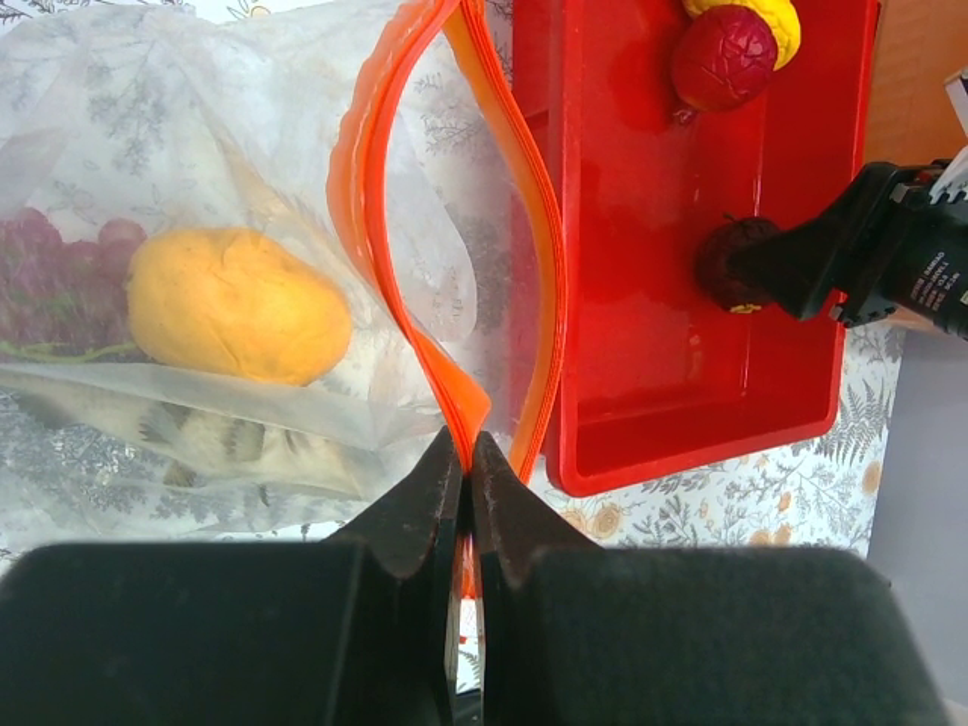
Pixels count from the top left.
Starting at the camera, which would the arm touch after the shorter straight move, the orange-red zipper at (454,386) or the orange fruit at (235,303)?
the orange-red zipper
If you cropped inward from the left edge of this photo, which would be cut off first, the orange fruit at (235,303) or the orange-red zipper at (454,386)?
the orange fruit
In image coordinates where x increases rightward, what sign, negative or positive, does the horizontal displacement from the orange-red zipper at (454,386) to the orange fruit at (235,303) have?
negative
